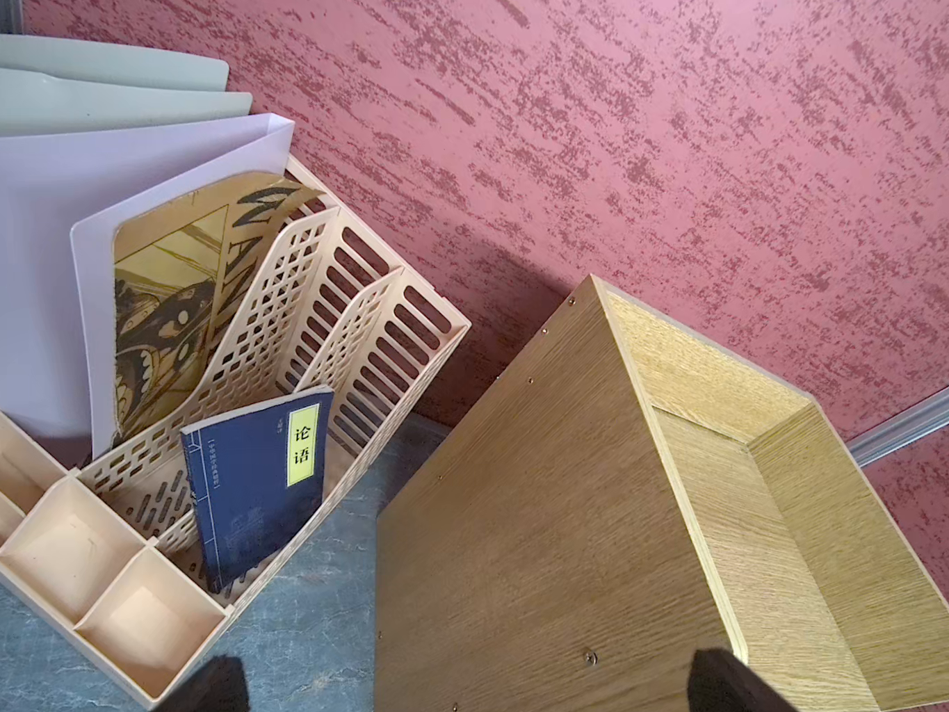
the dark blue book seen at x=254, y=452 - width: 0.132 m
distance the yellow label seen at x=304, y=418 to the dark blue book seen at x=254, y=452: 0.053 m
